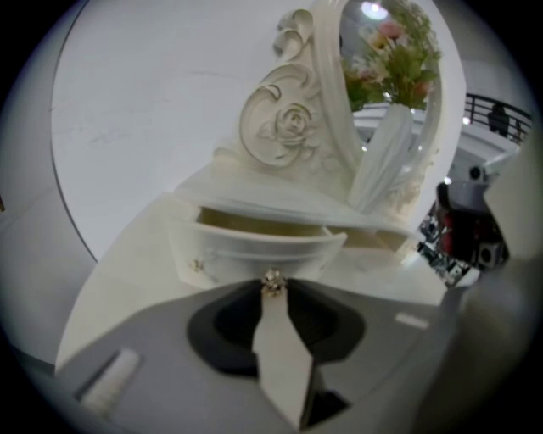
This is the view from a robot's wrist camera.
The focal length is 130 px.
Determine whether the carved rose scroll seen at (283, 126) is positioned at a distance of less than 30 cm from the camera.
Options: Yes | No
Yes

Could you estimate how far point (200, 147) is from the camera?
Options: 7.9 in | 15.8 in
7.9 in

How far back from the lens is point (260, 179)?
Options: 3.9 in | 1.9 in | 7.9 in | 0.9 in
7.9 in

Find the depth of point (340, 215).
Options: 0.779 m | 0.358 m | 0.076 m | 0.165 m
0.165 m

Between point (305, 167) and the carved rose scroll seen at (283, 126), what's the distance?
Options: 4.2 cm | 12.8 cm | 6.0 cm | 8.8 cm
8.8 cm

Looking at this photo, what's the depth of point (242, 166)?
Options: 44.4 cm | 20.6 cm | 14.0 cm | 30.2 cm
20.6 cm

